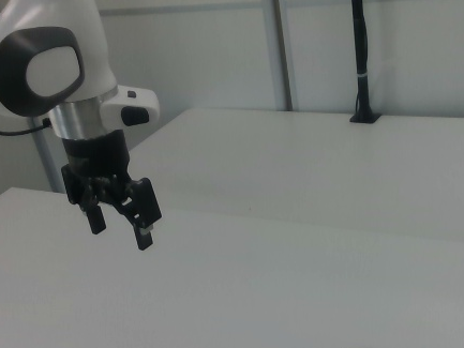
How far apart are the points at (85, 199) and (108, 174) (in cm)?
8.3
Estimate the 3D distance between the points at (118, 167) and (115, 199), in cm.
4.5
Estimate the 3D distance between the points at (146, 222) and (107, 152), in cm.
9.9
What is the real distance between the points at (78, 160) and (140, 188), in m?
0.083
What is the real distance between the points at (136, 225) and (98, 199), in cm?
7.0
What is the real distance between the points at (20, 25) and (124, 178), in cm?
23.0
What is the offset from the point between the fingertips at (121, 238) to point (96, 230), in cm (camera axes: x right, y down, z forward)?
-3.9, -1.1, 1.6
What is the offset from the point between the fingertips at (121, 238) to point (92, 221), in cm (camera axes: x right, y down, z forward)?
-4.2, -2.4, 0.5
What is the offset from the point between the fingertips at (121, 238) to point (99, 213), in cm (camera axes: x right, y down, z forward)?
-3.5, -3.5, 1.2
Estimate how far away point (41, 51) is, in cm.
66.0
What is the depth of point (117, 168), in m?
0.821
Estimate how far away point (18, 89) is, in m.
0.658
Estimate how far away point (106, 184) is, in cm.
84.3
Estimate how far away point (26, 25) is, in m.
0.667
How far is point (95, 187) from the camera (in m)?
0.858
